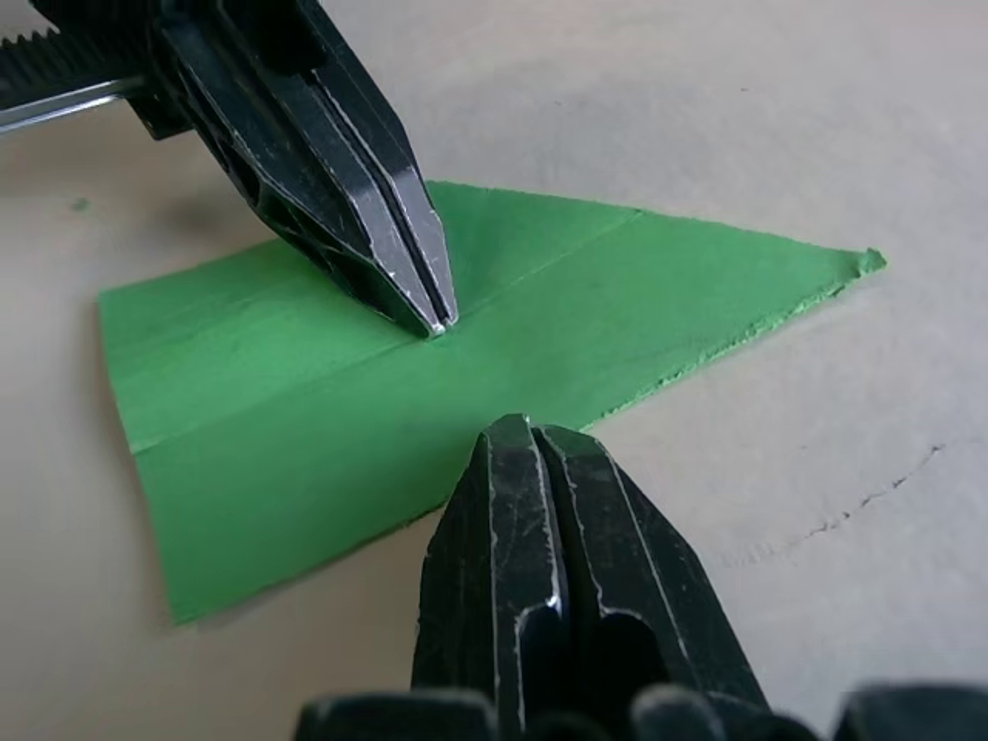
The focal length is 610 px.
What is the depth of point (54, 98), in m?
0.112
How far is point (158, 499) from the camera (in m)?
0.102
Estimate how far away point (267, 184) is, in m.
0.108
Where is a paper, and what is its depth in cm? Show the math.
Pixel: (297, 428)
Edges: (136, 460), (793, 242)
Size in pixels = √((793 − 136)² + (460 − 242)²) = 692 px
Physical size ≈ 13.5 cm
Depth = focal length × physical size ÷ size in pixels = 610 × 13.5 ÷ 692 = 11.9 cm
